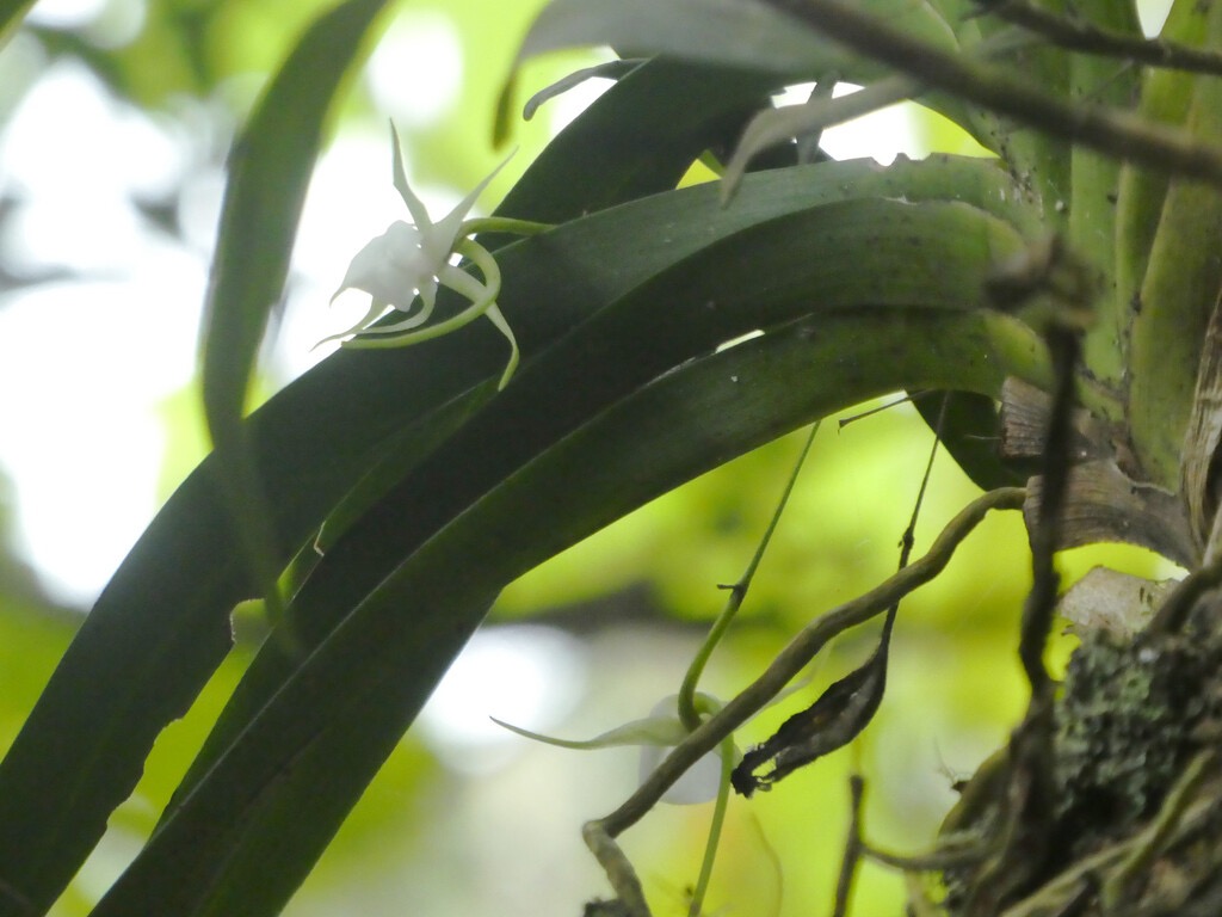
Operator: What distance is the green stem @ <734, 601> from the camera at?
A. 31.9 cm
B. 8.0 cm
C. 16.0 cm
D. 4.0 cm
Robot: A.
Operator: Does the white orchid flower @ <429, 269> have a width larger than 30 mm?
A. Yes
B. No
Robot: A.
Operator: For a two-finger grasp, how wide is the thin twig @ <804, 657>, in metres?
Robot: 0.005 m
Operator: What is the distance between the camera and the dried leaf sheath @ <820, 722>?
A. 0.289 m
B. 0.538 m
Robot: A.
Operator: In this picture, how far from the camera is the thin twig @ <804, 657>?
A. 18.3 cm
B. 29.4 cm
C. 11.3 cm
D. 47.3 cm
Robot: B.
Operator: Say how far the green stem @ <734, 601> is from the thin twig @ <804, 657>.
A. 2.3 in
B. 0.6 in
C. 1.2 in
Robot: C.
